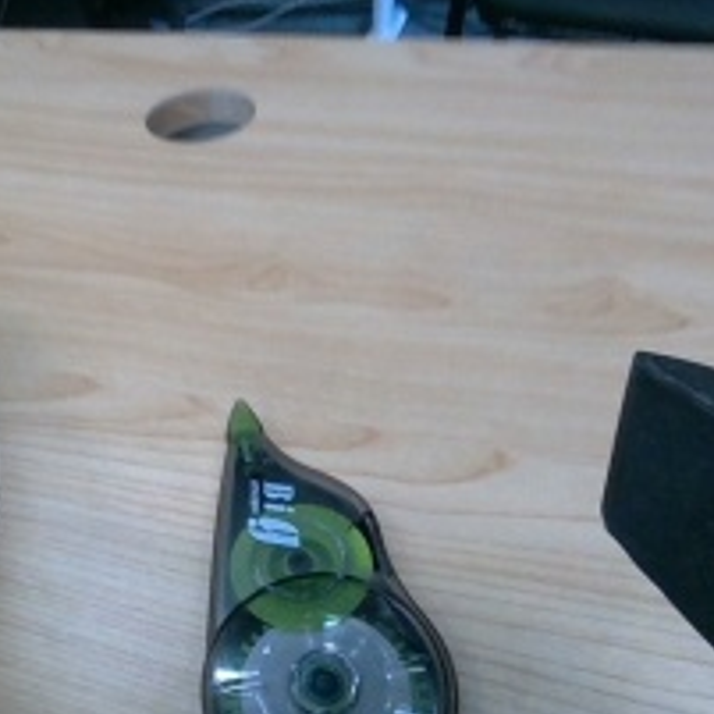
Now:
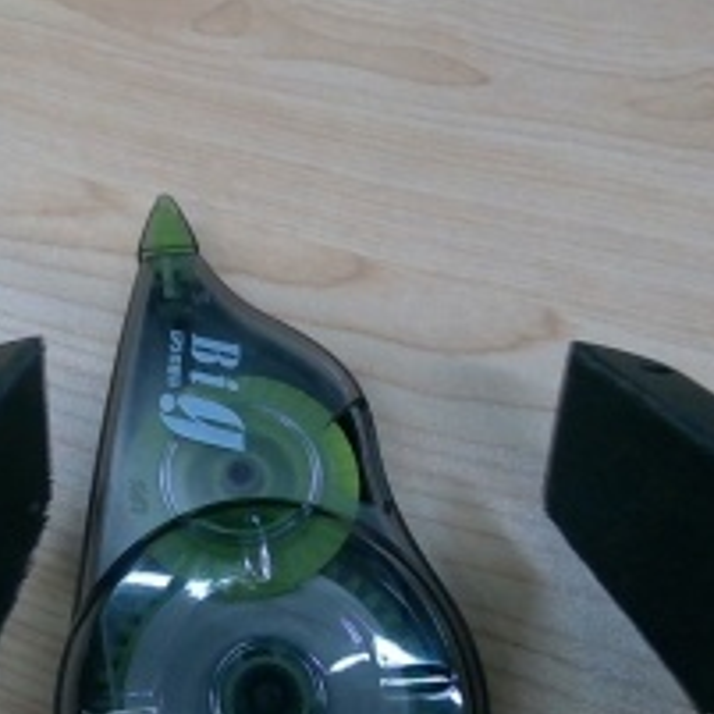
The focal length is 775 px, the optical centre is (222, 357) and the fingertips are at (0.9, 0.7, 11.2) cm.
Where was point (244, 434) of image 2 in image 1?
[299, 537]
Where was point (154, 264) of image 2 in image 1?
[237, 443]
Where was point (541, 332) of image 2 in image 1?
[493, 465]
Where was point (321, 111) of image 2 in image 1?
[337, 335]
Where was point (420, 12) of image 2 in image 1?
[400, 260]
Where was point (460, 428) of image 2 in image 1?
[441, 530]
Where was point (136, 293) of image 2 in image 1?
[227, 462]
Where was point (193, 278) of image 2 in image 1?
[261, 449]
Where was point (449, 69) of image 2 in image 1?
[422, 297]
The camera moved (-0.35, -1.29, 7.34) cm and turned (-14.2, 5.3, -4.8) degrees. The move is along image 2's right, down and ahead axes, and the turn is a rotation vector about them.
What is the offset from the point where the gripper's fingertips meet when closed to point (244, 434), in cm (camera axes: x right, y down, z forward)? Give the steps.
Same point in image 1: (299, 537)
Lens distortion: small
With the camera's turn undone = (299, 537) rotated by (14.2, -5.3, 4.8) degrees = (219, 344)
Parallax in y = 344 - 434 = -90 px
Pixels from centre = 344 - 357 = -13 px
Depth = (focal length * move down - pixels from centre * move ahead) / parallax = (775 * (-1.29) - (-13) * 7.34) / (-90) = (-999.75 - (-95.42)) / (-90) = -904.33 / (-90) = 10.0 cm
Right of the camera = (x - centre x) * depth / focal length = (244 - 222) * 10.0 / 775 = 0.3 cm
Down from the camera = (y - centre y) * depth / focal length = (434 - 357) * 10.0 / 775 = 1.0 cm
Offset = (right, down, depth) - fingertips = (0.3, 1.0, 10.0) - (0.9, 0.7, 11.2) = (-0.6, 0.3, -1.2) cm
Is that point where the fingertips would close? yes
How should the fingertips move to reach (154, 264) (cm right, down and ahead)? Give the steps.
Same point in image 1: (237, 443)
Lens distortion: small
With the camera's turn undone = (237, 443) rotated by (14.2, -5.3, 4.8) degrees = (166, 248)
Parallax in y = 248 - 264 = -16 px
Pixels from centre = 248 - 357 = -109 px
Depth = (focal length * move down - pixels from centre * move ahead) / parallax = (775 * (-1.29) - (-109) * 7.34) / (-16) = (-999.75 - (-800.06)) / (-16) = -199.69 / (-16) = 12.5 cm
Right of the camera = (x - centre x) * depth / focal length = (154 - 222) * 12.5 / 775 = -1.1 cm
Down from the camera = (y - centre y) * depth / focal length = (264 - 357) * 12.5 / 775 = -1.5 cm
Offset = (right, down, depth) - fingertips = (-1.1, -1.5, 12.5) - (0.9, 0.7, 11.2) = (-2.0, -2.2, 1.3) cm
Is that point where the fingertips would close? no
